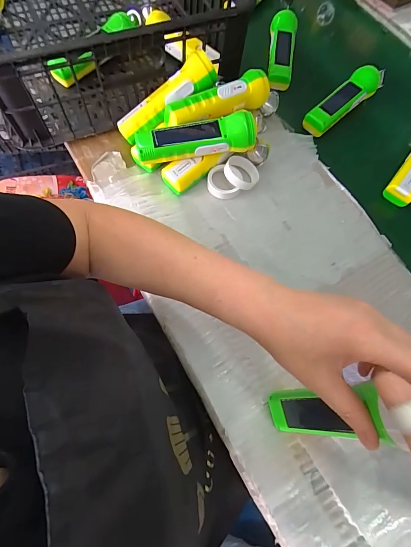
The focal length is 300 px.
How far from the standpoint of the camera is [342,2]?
62.3 cm

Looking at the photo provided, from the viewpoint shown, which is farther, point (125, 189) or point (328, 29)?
point (328, 29)

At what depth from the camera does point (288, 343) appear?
22.4 cm

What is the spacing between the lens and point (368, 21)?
610 mm

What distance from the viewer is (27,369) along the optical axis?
0.15 meters

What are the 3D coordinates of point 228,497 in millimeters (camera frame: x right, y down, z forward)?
(32, 317, 427)

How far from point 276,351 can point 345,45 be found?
0.78 m

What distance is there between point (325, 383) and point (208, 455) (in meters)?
0.24

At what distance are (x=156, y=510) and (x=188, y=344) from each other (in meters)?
0.19

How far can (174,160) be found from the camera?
0.42 meters

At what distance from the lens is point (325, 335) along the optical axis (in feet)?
0.68

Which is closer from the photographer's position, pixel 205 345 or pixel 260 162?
pixel 205 345

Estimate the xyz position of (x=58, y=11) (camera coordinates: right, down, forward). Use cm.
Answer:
(-26.2, -46.9, 53.9)

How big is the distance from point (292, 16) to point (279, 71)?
0.13m

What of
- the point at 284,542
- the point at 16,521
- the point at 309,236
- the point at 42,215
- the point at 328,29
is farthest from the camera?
the point at 328,29

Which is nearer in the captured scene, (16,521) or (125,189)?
(16,521)

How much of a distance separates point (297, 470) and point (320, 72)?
86.1 cm

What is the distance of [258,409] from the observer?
34.6cm

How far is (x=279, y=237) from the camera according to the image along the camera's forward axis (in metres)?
0.43

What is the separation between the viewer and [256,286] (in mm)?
246

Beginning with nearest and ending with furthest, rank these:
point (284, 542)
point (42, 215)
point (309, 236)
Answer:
point (42, 215), point (284, 542), point (309, 236)

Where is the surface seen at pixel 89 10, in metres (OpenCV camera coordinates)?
(-0.213, -0.483, 0.555)

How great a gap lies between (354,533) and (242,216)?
0.38 meters
